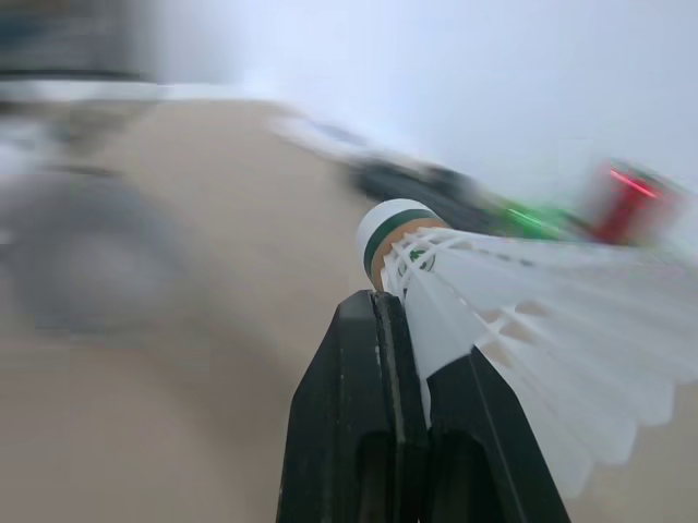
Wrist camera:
The depth of the point at (622,238) is 41.2 cm.
Comparing the point at (388,247) with the point at (498,411), the object at greater depth is the point at (388,247).
The picture puts the point at (396,338) at a depth of 7.0 cm.
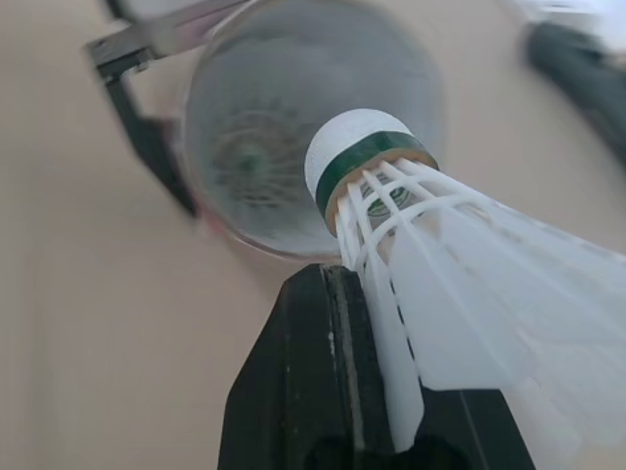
The depth of the point at (159,11) is 14.3 cm.
Comparing the point at (508,8) with the point at (436,209), the object at greater depth is the point at (508,8).
The picture puts the point at (397,220) at a depth of 8.2 cm.
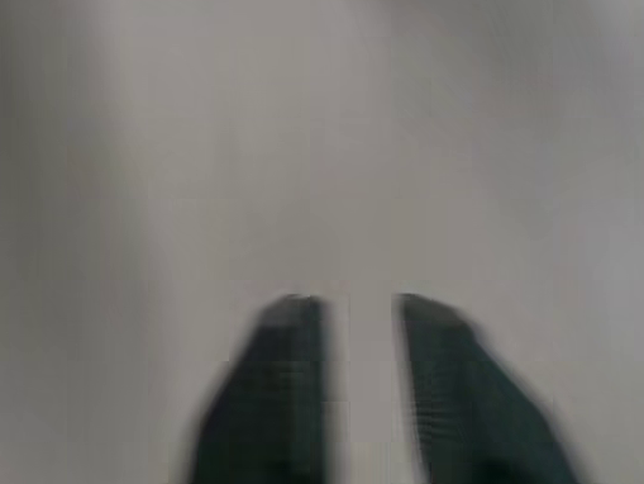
The depth of the point at (553,441) is 6.4 cm.
The picture puts the point at (445,430) at a depth of 6.8 cm.
